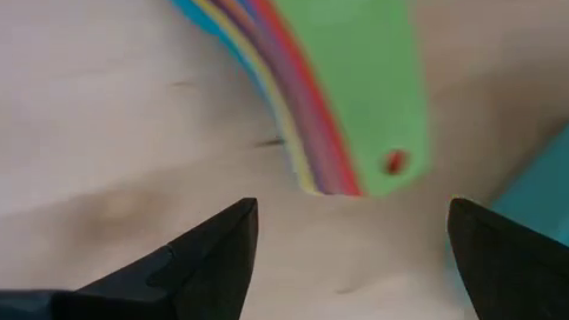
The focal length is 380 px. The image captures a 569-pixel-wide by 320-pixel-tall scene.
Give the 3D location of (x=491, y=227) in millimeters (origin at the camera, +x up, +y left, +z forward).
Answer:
(-15, -46, 82)

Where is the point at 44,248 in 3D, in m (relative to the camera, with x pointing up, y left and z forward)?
(-0.037, 0.099, 0.167)

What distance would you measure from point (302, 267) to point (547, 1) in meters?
0.20

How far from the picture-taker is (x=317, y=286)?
19.9 centimetres

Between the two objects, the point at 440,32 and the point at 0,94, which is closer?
the point at 0,94

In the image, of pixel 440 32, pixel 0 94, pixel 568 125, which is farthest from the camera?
pixel 568 125

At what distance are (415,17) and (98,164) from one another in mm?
164

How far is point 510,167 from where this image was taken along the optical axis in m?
0.22

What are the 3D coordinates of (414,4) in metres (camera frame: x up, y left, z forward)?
(0.080, -0.066, 0.186)

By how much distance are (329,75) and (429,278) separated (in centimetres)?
15.6

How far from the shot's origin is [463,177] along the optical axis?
209 mm

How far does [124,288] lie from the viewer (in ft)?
0.20

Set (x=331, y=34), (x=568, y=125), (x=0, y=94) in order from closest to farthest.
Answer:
(x=331, y=34), (x=0, y=94), (x=568, y=125)

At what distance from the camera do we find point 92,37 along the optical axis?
0.16 metres

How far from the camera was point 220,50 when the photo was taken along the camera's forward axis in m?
0.17

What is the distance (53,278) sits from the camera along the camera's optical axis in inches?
6.67

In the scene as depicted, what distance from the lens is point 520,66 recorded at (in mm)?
206

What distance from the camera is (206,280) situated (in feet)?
0.24

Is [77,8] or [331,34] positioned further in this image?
[77,8]

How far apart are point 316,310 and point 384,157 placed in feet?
0.37

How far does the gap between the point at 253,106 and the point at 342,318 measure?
0.12 meters

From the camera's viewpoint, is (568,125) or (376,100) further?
(568,125)

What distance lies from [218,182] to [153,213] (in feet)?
0.10
